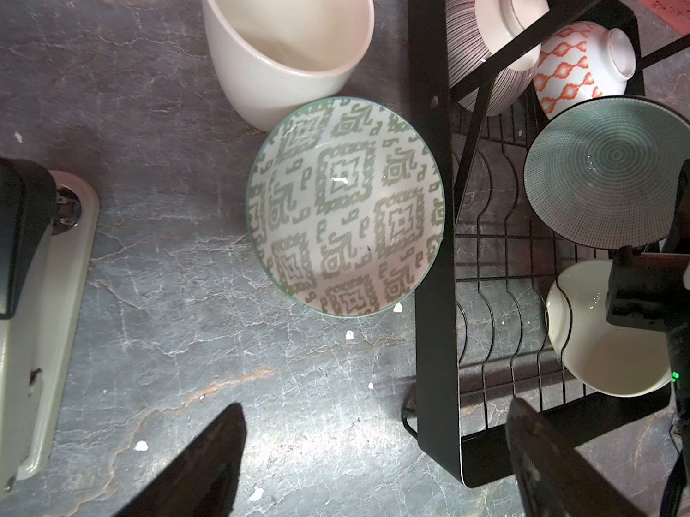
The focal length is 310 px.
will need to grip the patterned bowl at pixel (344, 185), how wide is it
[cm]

12 centimetres

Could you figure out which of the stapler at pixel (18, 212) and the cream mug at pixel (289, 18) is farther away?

The cream mug

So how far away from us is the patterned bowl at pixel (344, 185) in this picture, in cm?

22 centimetres

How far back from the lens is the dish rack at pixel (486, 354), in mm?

310 millimetres

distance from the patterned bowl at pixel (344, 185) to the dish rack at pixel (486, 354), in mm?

213 millimetres

